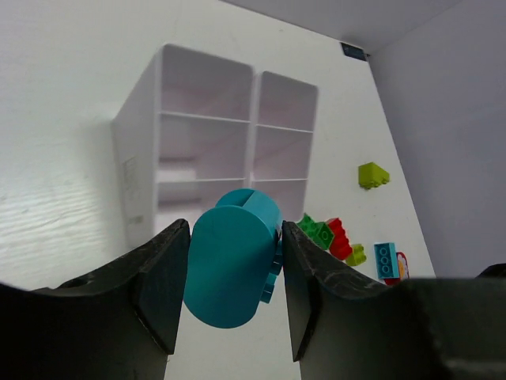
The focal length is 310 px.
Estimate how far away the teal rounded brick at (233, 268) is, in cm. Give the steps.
True span ≈ 7.1 cm
Edge pixels: (227, 328), (243, 188)
Apparent span = √((243 - 227)² + (328 - 188)²) = 141 px
Distance = focal length · true span / apparent span = 310 · 7.1 / 141 = 15.6 cm
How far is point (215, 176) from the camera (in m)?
0.347
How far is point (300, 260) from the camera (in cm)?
9.4
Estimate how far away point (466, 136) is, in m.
0.697
